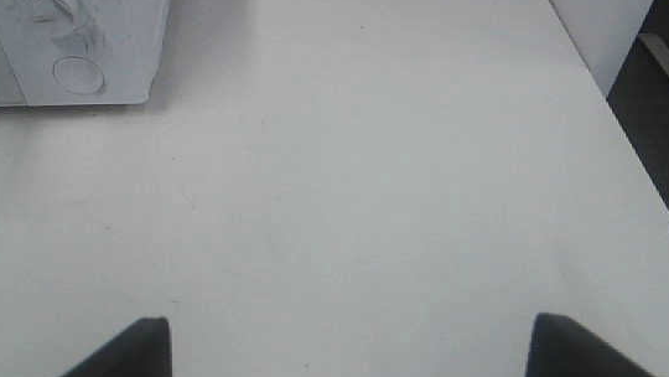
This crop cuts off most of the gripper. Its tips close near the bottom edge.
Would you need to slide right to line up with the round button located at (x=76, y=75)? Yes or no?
no
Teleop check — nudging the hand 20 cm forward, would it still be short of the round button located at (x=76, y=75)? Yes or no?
yes
